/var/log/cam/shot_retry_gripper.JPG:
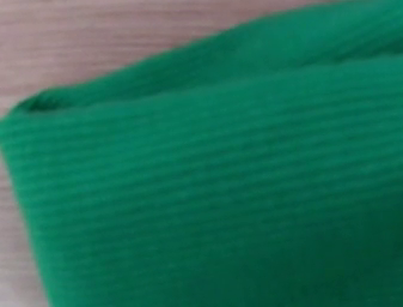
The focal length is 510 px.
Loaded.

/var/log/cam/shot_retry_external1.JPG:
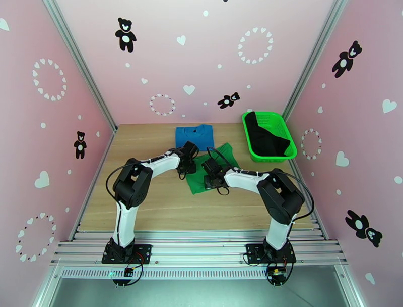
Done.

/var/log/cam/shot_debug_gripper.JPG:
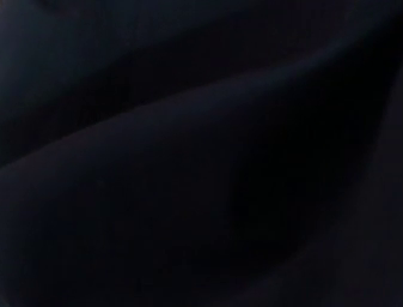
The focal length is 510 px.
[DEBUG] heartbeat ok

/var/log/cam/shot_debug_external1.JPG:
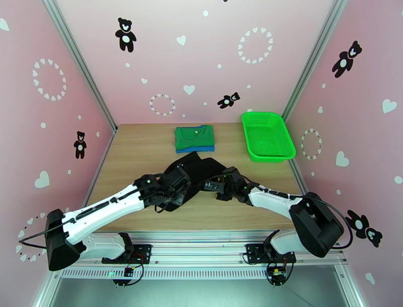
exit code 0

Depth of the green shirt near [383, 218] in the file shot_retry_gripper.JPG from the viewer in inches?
2.9
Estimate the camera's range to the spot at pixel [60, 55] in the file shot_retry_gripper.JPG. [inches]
3.4
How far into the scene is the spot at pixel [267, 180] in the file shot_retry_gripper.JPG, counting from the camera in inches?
2.9
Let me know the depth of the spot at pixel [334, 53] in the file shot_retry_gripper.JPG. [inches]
3.1
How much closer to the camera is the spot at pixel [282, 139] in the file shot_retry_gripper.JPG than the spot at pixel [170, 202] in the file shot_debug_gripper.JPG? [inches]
6.0
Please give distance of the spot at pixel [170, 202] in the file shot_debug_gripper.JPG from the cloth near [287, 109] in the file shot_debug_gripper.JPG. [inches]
2.6
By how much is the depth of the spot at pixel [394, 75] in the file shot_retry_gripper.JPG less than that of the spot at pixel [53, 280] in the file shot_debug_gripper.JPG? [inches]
6.3
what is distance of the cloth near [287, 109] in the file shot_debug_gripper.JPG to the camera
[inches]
8.6
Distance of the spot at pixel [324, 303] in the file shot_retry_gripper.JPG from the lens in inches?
3.1
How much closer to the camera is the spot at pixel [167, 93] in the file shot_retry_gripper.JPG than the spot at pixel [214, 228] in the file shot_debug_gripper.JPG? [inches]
5.8
